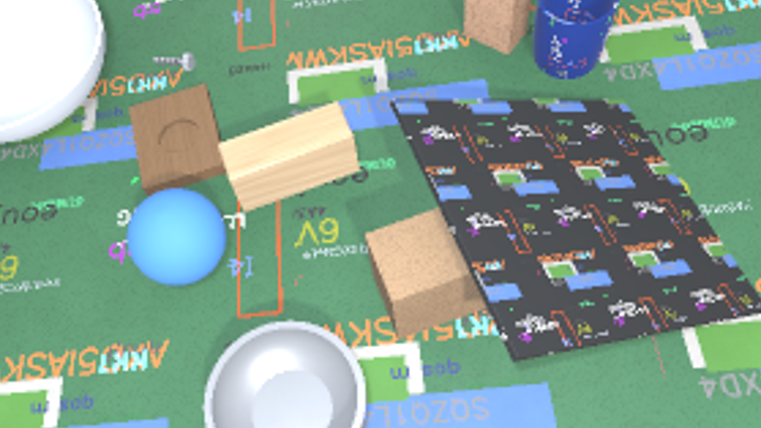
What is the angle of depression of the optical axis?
60°

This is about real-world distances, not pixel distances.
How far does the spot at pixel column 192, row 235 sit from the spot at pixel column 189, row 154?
0.105 m

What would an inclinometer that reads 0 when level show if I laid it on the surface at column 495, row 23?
90°

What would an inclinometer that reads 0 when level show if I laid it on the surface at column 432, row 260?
0°

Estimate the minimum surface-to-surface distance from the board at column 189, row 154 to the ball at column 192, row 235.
0.032 m

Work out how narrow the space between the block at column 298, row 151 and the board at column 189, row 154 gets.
0.007 m

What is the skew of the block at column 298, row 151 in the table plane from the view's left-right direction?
21°

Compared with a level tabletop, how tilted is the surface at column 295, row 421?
0°

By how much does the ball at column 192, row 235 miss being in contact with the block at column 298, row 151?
0.018 m

